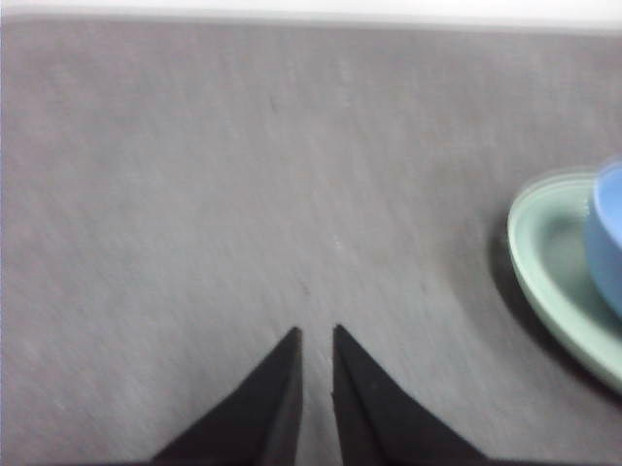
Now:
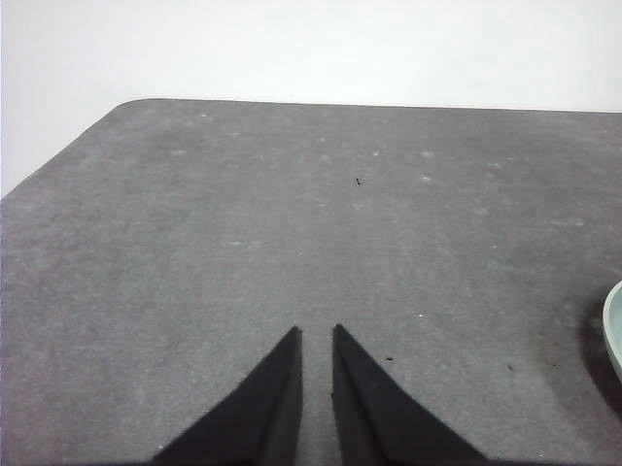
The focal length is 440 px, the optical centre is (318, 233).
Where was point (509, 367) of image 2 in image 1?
[423, 288]
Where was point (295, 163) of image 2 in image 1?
[202, 85]
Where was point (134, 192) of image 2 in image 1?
[9, 123]
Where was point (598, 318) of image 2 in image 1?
[503, 234]
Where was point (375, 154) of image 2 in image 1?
[291, 74]
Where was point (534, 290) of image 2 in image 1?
[447, 211]
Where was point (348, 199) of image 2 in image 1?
[262, 124]
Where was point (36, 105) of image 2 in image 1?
out of view
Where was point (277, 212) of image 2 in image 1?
[182, 140]
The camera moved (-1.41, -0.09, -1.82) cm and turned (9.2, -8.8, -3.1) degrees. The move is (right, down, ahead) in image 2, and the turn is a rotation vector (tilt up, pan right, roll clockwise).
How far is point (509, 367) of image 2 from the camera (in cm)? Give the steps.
In image 1: (423, 288)
Lens distortion: small
With the camera's turn undone = (423, 288) rotated by (-9.2, 8.8, 3.1) degrees = (498, 375)
Parallax in x = 498 - 509 = -11 px
Pixels from centre = 498 - 318 = 180 px
Depth = (focal length * move right - pixels from centre * move ahead) / parallax = (440 * (-1.41) - 180 * (-1.82)) / (-11) = (-620.4 - (-327.6)) / (-11) = -292.8 / (-11) = 26.6 cm
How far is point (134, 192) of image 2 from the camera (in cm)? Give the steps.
In image 1: (9, 123)
Lens distortion: small
With the camera's turn undone = (9, 123) rotated by (-9.2, 8.8, 3.1) degrees = (111, 189)
Parallax in x = 111 - 134 = -23 px
Pixels from centre = 111 - 318 = -207 px
Depth = (focal length * move right - pixels from centre * move ahead) / parallax = (440 * (-1.41) - (-207) * (-1.82)) / (-23) = (-620.4 - 376.74) / (-23) = -997.14 / (-23) = 43.4 cm
